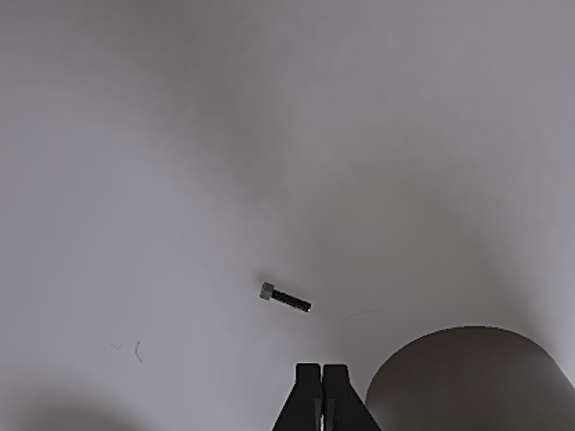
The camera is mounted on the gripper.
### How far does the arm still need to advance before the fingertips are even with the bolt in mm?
roughly 51mm

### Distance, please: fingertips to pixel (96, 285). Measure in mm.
roughly 104mm

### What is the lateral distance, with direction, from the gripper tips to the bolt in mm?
12mm to the left

